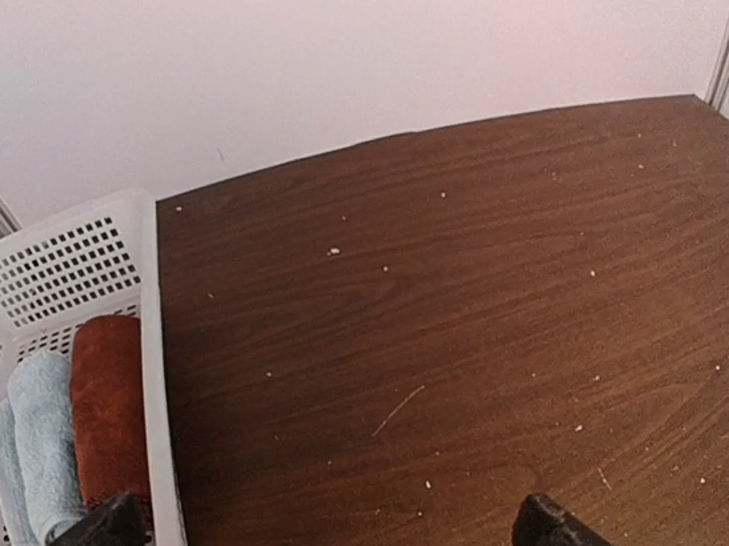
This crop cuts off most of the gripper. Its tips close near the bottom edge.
* **fingertips to the light-blue towel at x=39, y=384:** 307 mm
* **remaining gripper advance to the white perforated basket at x=17, y=300:** 295 mm
* **the white perforated basket at x=17, y=300 side relative to gripper (left/right):** left
